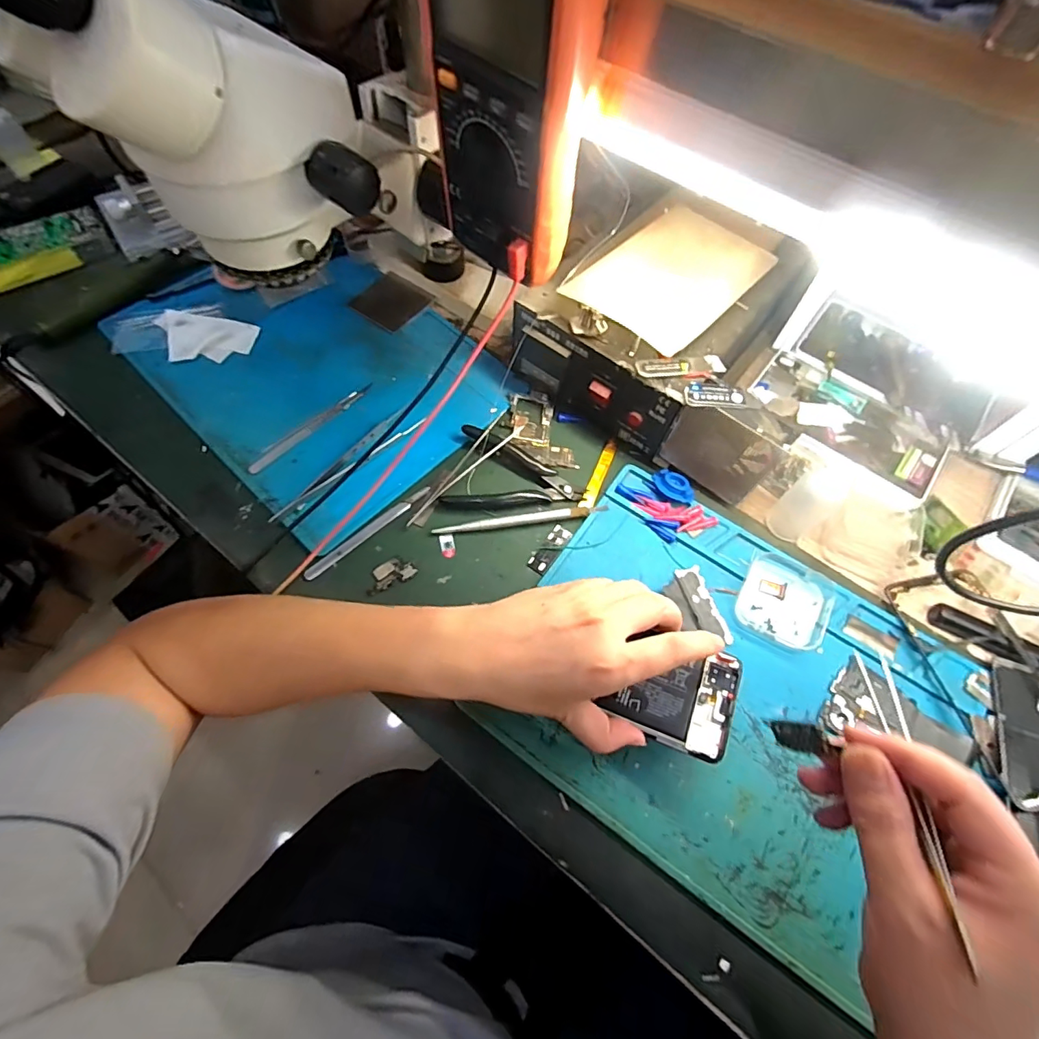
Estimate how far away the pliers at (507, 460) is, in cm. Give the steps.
Edges: (440, 500), (582, 494)
True size across the view ≈ 12.1 cm
Size in pixels = √((582 − 440)² + (500 − 494)²) = 142 px
Focal length ≈ 500 px
Depth = focal length × true size ÷ size in pixels = 500 × 12.1 ÷ 142 = 42.6 cm
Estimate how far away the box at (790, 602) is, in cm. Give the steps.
Edges: (741, 585), (826, 628)
True size across the view ≈ 7.2 cm
Size in pixels = √((826 − 741)² + (628 − 585)²) = 95 px
Depth = focal length × true size ÷ size in pixels = 500 × 7.2 ÷ 95 = 37.9 cm
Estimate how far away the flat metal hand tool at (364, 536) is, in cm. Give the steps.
Edges: (304, 579), (426, 488)
True size across the view ≈ 12.4 cm
Size in pixels = √((426 − 304)² + (579 − 488)²) = 152 px
Depth = focal length × true size ÷ size in pixels = 500 × 12.4 ÷ 152 = 40.8 cm
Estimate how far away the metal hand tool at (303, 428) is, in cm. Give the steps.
Edges: (248, 472), (368, 385)
True size across the view ≈ 13.3 cm
Size in pixels = √((368 − 248)² + (472 − 385)²) = 148 px
Depth = focal length × true size ÷ size in pixels = 500 × 13.3 ÷ 148 = 44.9 cm
